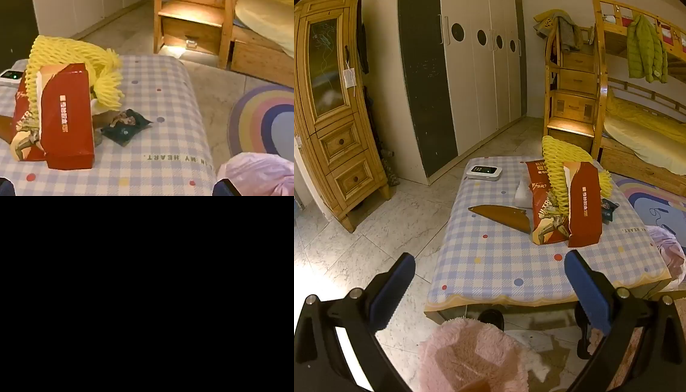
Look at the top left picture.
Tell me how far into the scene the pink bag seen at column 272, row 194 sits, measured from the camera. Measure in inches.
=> 21.5 inches
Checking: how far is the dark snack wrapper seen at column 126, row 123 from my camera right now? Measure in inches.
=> 16.2 inches
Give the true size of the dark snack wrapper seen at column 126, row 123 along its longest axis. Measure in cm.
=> 6.8 centimetres
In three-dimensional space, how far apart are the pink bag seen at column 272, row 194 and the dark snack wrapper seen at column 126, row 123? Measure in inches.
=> 18.6 inches
